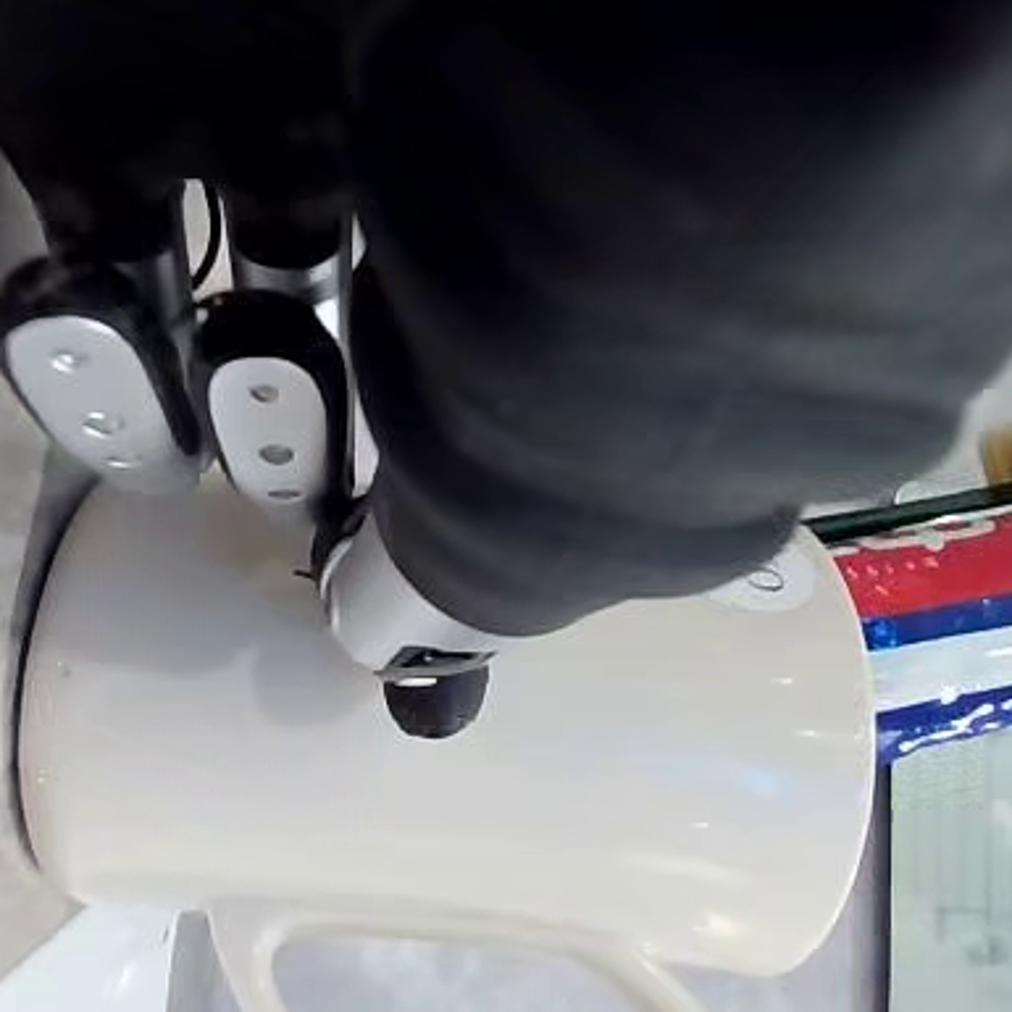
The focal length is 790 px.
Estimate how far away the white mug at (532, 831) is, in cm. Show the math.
Physical size ≈ 15.1 cm
Edge pixels: (21, 788), (857, 859)
Size in pixels = √((857 − 21)² + (859 − 788)²) = 839 px
Depth = focal length × physical size / size in pixels = 790 × 15.1 / 839 = 14.2 cm
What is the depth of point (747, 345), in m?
0.06
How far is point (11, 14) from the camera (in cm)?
7.0
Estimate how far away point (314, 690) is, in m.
0.14
